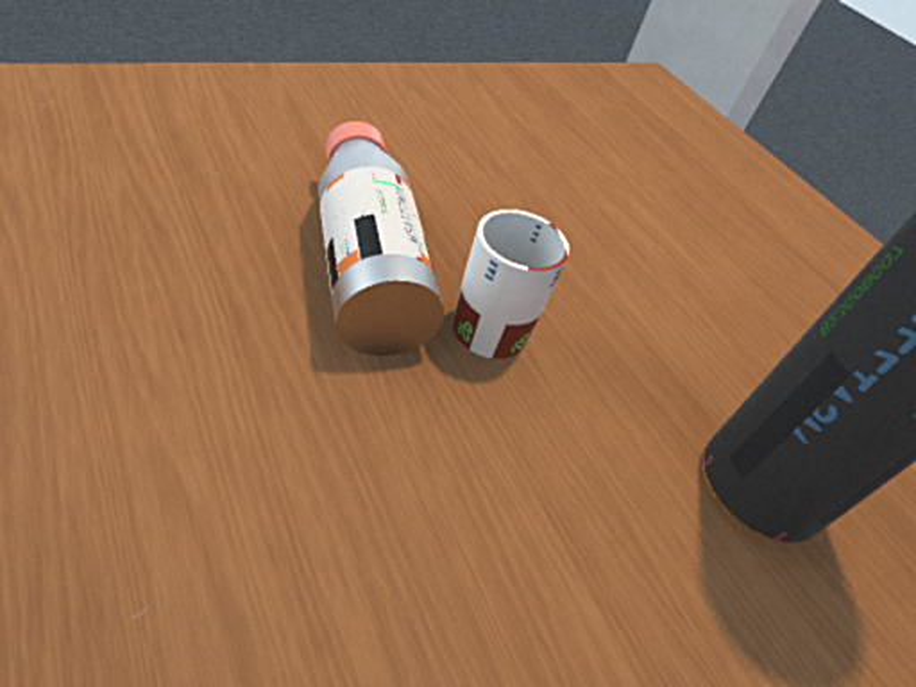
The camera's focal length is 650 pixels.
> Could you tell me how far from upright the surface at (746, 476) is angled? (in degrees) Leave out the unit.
0
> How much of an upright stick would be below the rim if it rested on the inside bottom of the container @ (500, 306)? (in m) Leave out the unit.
0.045
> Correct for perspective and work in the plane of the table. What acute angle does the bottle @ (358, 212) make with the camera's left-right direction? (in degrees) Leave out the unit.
77
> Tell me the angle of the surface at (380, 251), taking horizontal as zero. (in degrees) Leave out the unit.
13
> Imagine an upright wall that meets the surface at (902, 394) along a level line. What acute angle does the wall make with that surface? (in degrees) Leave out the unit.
0
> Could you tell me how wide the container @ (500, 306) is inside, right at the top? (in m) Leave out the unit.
0.035
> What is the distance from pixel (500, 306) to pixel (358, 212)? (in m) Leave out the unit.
0.071
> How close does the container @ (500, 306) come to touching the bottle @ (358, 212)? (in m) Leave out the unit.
0.012
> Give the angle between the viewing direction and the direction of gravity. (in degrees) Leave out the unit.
44
